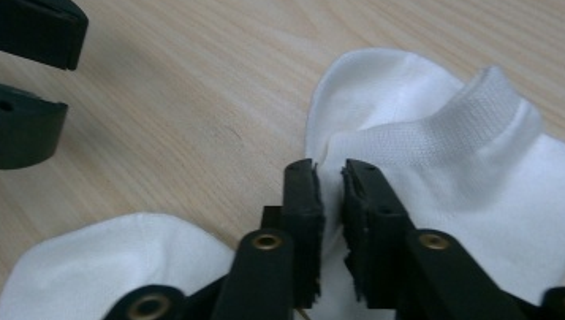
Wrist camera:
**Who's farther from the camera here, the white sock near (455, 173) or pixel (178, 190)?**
pixel (178, 190)

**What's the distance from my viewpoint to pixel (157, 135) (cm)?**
~13.7 cm

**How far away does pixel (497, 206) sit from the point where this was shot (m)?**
~0.094 m

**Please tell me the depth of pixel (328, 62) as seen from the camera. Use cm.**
~14.8 cm

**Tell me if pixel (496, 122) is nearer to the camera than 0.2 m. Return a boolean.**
true

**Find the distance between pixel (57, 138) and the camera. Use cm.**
~9.6 cm

